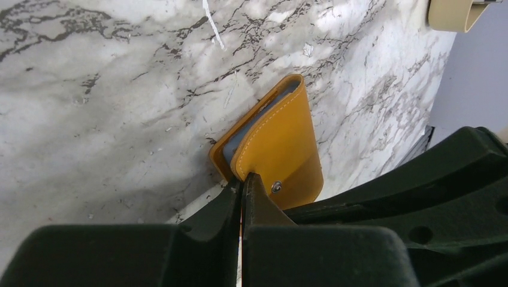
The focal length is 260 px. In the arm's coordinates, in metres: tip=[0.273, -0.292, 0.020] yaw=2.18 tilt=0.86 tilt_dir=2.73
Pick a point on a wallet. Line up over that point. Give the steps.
Wallet: pixel (267, 146)
Spot straight below the gripper: (229, 170)
Offset right in the image ≈ 0.013 m
Offset up in the image ≈ 0.018 m
Image right, in the arm's axes = (cos(yaw), sin(yaw)) = (cos(2.18), sin(2.18)) = (-0.572, 0.820)
Image up, in the arm's axes = (-sin(yaw), cos(yaw)) = (-0.820, -0.572)
Move = offset right · image right + offset up · image up = 0.013 · (-0.572, 0.820) + 0.018 · (-0.820, -0.572) = (-0.022, 0.000) m
Goal = tip + move = (0.273, -0.292) + (-0.022, 0.000) = (0.251, -0.292) m
Length of the move = √((-0.022)² + 0.000²) = 0.022 m
Already lined up (within 0.02 m)? 0.022 ≥ 0.02, so no
